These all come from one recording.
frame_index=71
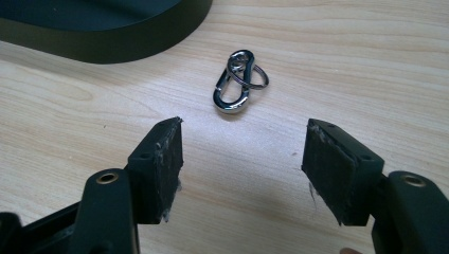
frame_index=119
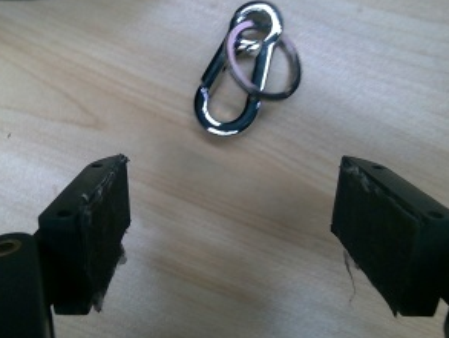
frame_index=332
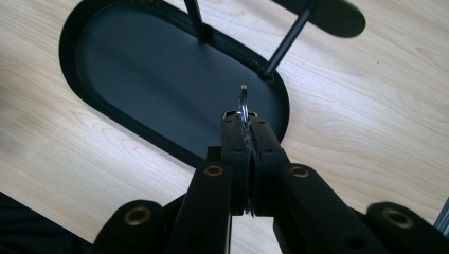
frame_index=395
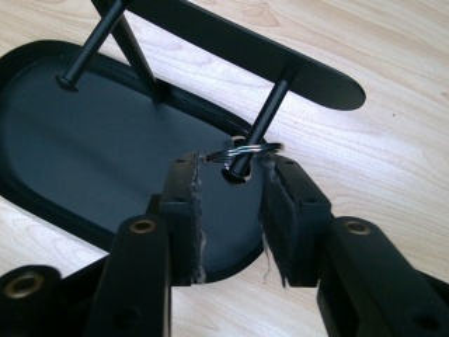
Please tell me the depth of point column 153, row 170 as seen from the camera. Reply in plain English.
28.8cm or so.
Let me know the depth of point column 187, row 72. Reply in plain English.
30.1cm.
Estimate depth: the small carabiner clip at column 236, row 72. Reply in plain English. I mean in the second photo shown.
That's 11.3cm.
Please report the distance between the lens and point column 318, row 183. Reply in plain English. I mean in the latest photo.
The camera is 29.4cm from point column 318, row 183.
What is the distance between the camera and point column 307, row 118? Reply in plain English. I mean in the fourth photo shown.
Point column 307, row 118 sits about 30.0cm away.
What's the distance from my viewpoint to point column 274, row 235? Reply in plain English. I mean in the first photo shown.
11.6cm or so.
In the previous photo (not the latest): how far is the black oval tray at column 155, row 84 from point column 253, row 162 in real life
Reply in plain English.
Just about 24.8cm.
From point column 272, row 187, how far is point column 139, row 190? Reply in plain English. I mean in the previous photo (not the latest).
26.2cm or so.
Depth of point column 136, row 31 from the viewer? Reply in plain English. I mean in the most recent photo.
About 30.4cm.
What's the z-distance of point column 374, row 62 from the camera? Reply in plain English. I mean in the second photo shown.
Its depth is about 12.3cm.
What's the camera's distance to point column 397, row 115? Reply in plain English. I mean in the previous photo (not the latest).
Close to 29.2cm.
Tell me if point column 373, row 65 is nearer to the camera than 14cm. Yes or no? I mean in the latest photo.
no
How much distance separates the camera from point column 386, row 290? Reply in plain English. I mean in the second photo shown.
Close to 7.6cm.
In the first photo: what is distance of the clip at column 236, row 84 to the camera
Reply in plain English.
About 15.5cm from the camera.
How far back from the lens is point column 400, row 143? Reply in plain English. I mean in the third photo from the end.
Roughly 12.5cm from the viewpoint.
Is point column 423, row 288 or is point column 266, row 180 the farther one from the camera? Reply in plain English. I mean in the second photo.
Point column 266, row 180 is the more distant one.
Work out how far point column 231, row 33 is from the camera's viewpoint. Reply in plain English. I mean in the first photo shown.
It's roughly 17.6cm from the lens.
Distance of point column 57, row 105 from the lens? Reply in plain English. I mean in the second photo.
Its depth is about 11.9cm.
